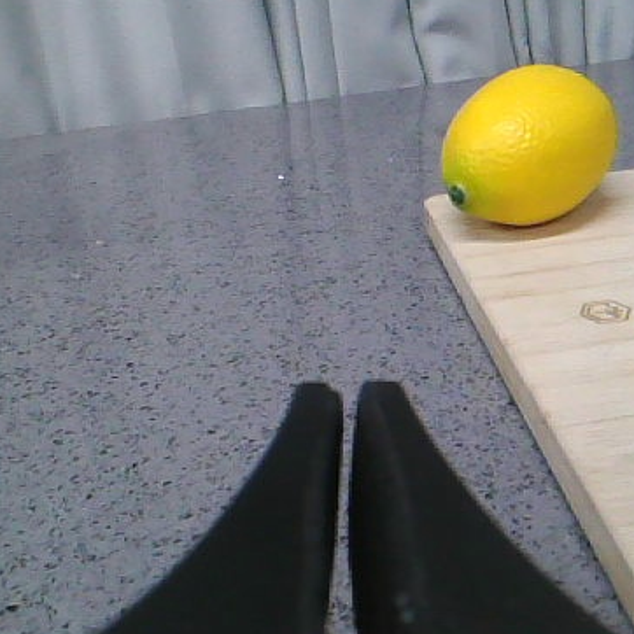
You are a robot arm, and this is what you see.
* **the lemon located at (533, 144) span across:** 3.0 in
